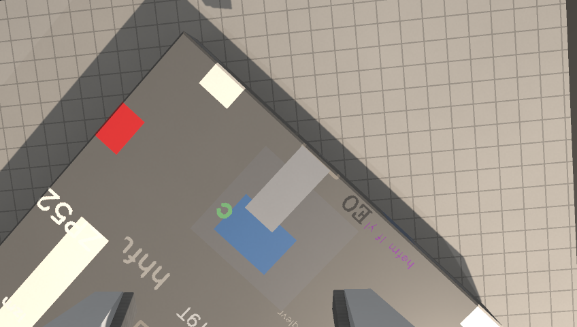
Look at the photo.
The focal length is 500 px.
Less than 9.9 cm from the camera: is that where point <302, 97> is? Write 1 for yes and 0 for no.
0
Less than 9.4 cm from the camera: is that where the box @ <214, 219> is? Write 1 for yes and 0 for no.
0
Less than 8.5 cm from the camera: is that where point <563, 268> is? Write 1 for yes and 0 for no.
0
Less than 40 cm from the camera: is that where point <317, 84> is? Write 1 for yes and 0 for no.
1
